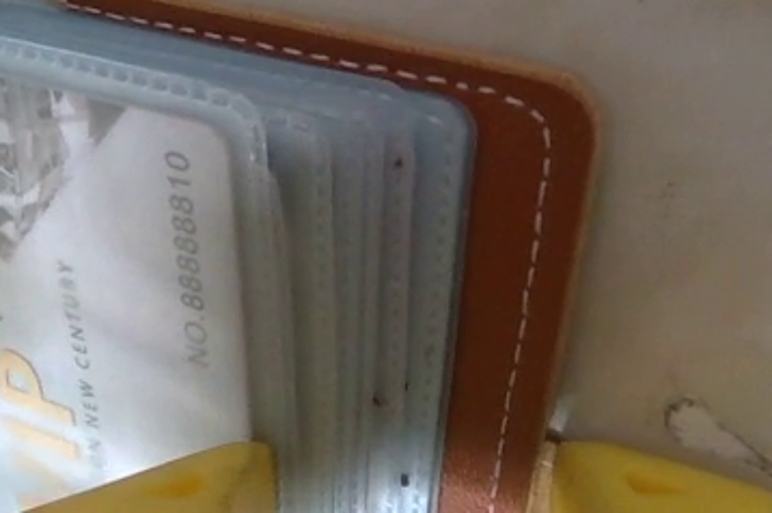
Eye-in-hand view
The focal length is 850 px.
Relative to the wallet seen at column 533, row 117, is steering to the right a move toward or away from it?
toward

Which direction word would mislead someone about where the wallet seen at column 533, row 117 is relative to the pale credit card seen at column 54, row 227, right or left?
left

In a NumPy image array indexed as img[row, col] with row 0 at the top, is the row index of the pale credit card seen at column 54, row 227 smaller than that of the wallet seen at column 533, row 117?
no

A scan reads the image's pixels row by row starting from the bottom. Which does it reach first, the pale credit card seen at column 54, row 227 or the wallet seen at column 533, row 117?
the pale credit card

